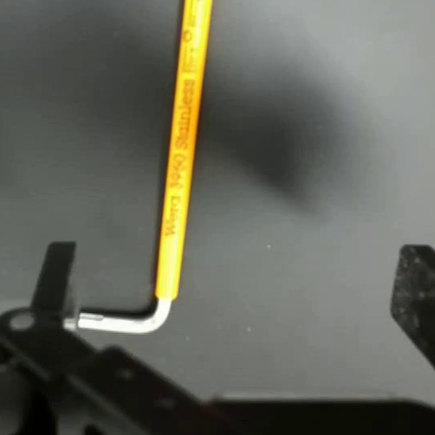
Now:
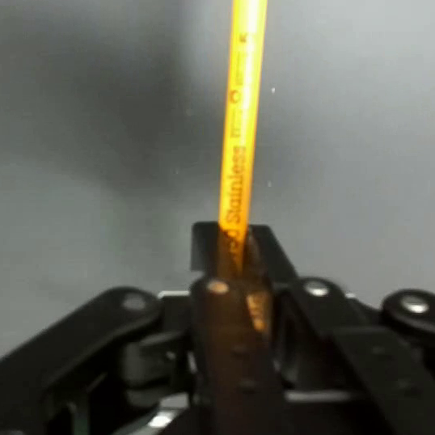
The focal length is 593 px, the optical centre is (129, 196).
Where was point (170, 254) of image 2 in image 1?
hidden
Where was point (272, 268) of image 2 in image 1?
on the gripper
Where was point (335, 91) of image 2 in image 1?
[330, 260]
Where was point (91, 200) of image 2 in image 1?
hidden
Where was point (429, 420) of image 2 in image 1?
on the gripper
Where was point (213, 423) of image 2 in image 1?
on the gripper
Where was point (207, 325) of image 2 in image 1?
on the gripper
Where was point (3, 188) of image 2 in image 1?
out of view
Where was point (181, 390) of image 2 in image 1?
on the gripper
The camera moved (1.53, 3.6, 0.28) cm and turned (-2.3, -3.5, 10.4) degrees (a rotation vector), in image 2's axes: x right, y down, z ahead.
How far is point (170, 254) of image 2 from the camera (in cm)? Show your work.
Same point in image 1: hidden, so can't triangulate
Depth ≈ 23.1 cm
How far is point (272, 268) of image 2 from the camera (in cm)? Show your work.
Same point in image 1: it moves with the camera, so can't triangulate
Depth ≈ 14.1 cm
